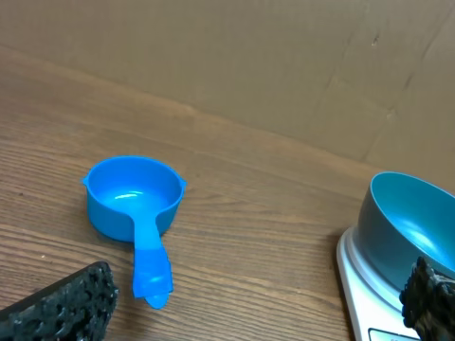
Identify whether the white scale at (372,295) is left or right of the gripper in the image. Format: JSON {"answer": "right"}
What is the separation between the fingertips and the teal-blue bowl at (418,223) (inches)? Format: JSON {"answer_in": 14.5}
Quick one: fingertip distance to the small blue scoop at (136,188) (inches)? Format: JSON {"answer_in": 10.7}
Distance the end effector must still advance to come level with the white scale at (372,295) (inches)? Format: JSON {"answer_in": 6.1}
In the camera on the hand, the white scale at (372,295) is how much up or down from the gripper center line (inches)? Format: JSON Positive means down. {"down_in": 7.0}
